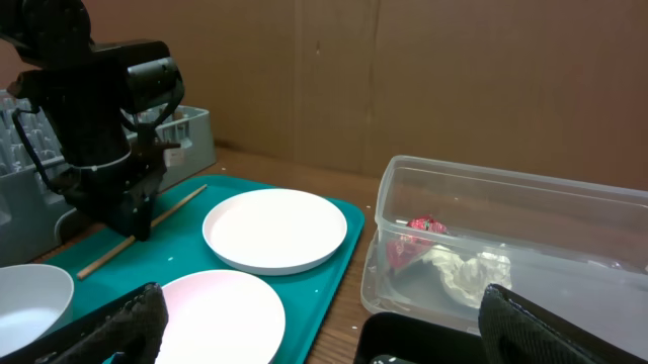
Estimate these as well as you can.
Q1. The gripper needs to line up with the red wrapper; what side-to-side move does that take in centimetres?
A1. 7.7 to the right

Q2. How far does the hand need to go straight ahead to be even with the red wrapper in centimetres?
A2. 17.8

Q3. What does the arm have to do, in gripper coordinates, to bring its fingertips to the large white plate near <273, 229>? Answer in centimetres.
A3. 6.6 to the left / 17.2 down / 30.5 forward

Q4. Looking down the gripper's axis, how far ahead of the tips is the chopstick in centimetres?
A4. 26.1

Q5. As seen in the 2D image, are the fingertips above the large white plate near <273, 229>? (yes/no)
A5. no

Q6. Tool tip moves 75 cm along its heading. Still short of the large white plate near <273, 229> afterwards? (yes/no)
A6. no

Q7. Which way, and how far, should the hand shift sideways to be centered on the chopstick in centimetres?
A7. 24.1 to the left

